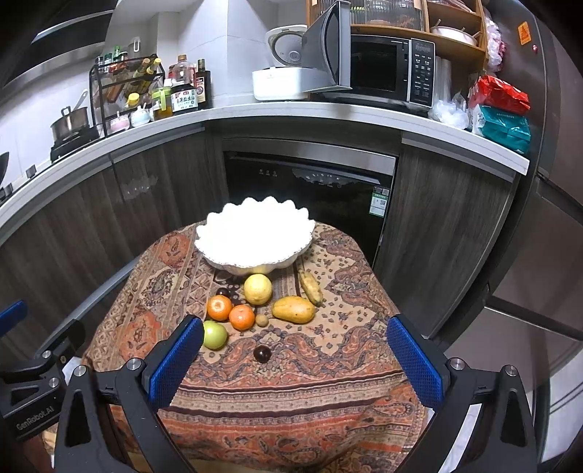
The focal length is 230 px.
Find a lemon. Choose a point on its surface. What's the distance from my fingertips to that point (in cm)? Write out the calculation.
Where the fingertips would meet: pixel (296, 312), depth: about 12.9 cm
Lemon: pixel (257, 288), depth: about 40.0 cm
Forward = object depth - fingertip depth = 40.0 - 12.9 = 27.1 cm
Right of the fingertips: about -6.7 cm
Down from the fingertips: about 3.2 cm
Distance = sqrt(forward^2 + right^2 + down^2) = sqrt(27.1^2 + (-6.7)^2 + 3.2^2) = 28.1 cm
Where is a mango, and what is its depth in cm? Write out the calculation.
Position in the image: (293, 309)
Opposite edges: (290, 322), (297, 295)
Apparent size = sqrt((297 - 290)^2 + (322 - 295)^2) = 28 px
Actual size: about 4.9 cm
Depth = focal length * actual size / apparent size = 230 * 4.9 / 28 = 40.2 cm
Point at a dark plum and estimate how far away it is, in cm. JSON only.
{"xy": [261, 353], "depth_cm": 32.4}
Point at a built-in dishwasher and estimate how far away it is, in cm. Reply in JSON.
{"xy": [310, 181], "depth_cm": 64.9}
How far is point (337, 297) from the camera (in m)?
0.436
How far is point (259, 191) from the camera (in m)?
0.772
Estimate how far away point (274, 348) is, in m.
0.351
